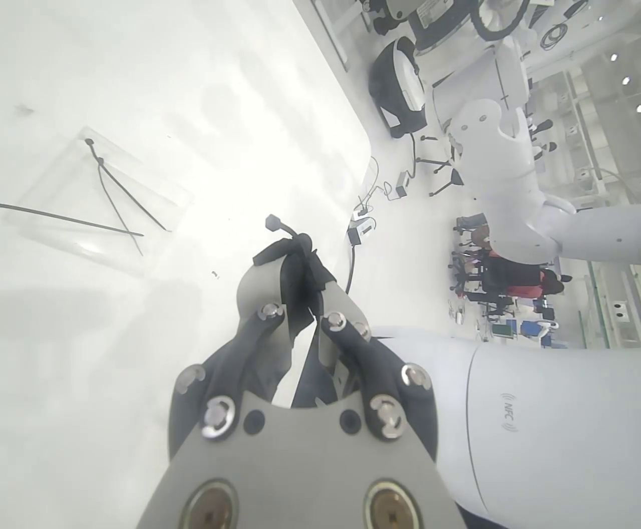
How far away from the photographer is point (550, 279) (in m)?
2.92

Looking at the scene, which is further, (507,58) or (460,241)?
(460,241)

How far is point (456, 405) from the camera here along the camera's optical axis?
0.29 m

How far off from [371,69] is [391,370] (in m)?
2.73

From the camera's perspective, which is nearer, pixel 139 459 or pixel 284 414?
pixel 284 414

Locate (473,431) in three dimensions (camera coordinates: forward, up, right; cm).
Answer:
(26.8, -20.3, 19.9)

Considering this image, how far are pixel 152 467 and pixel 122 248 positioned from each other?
0.740 ft

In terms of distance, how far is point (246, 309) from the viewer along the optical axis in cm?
10.3

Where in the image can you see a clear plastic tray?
(55, 164)

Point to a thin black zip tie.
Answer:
(281,227)

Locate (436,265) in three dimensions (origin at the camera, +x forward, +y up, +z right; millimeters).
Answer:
(3034, -35, 1750)

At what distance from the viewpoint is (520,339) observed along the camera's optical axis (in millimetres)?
4146

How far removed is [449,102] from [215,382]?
15.16 inches

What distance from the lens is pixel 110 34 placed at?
229 mm

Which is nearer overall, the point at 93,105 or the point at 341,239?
the point at 93,105

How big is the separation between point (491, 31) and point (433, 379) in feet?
1.34

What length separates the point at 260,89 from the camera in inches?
14.08

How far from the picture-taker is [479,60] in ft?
0.80

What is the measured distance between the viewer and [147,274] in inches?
9.35
